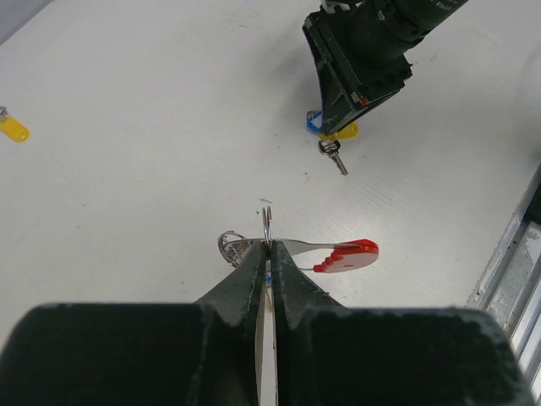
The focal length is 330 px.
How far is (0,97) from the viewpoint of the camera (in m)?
0.453

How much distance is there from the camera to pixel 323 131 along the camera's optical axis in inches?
15.48

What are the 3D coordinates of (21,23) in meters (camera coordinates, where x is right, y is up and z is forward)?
(-0.378, 0.277, 0.498)

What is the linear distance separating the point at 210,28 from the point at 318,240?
337 millimetres

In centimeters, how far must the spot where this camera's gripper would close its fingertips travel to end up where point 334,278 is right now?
21.5

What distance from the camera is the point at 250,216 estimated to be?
37.4 centimetres

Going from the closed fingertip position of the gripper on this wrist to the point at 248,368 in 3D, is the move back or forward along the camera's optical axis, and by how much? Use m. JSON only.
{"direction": "back", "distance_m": 0.091}

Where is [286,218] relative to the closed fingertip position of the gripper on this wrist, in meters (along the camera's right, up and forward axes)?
(0.017, 0.004, 0.221)

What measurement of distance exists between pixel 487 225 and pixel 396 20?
23.6 cm

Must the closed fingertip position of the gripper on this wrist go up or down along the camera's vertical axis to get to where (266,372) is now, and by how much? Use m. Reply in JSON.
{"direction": "down", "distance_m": 0.037}

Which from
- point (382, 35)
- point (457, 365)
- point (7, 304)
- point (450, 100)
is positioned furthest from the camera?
point (450, 100)

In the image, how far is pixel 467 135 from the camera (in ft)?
1.271

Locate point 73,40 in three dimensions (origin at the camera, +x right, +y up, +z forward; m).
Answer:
(-0.288, 0.242, 0.478)

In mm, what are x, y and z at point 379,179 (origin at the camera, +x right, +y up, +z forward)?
(124, 30, 378)

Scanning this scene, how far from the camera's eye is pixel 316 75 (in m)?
0.428

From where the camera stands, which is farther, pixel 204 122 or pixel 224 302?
pixel 204 122

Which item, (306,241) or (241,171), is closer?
(306,241)

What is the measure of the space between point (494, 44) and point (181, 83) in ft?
1.354

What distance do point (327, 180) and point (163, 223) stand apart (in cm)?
19.4

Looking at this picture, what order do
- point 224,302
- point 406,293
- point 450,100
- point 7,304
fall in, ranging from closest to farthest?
1. point 224,302
2. point 406,293
3. point 7,304
4. point 450,100

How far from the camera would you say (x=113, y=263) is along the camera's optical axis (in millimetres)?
367

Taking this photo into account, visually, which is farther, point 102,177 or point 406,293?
point 102,177

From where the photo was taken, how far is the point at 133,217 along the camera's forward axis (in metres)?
0.383

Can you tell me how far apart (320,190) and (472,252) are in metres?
0.172

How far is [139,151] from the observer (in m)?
0.410

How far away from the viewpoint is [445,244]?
34.9cm

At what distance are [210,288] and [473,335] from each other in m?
0.338
